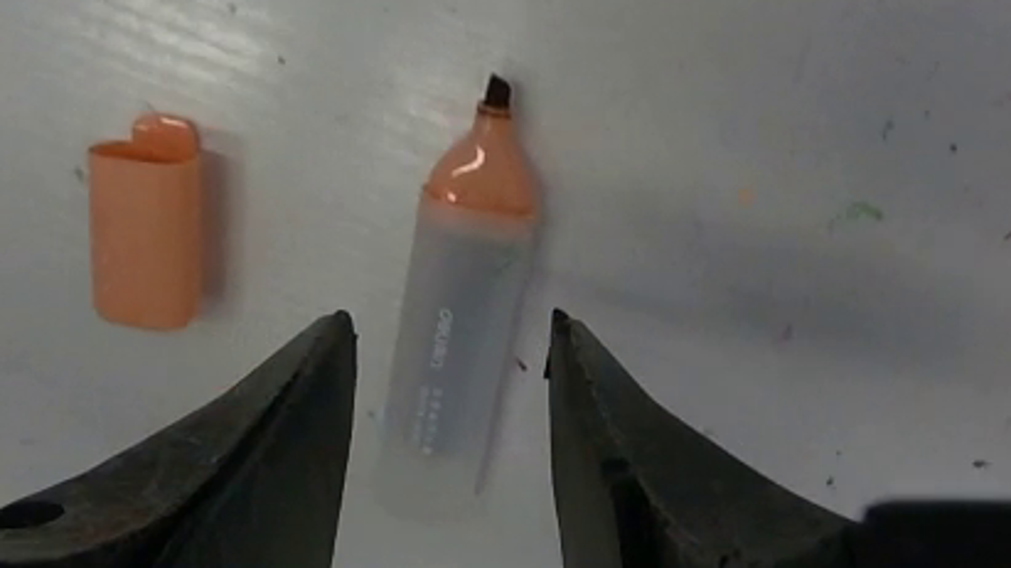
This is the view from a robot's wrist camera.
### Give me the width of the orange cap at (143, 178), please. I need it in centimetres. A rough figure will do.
2 cm

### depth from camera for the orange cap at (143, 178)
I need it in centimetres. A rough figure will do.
20 cm

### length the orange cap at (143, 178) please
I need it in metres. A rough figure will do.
0.05 m

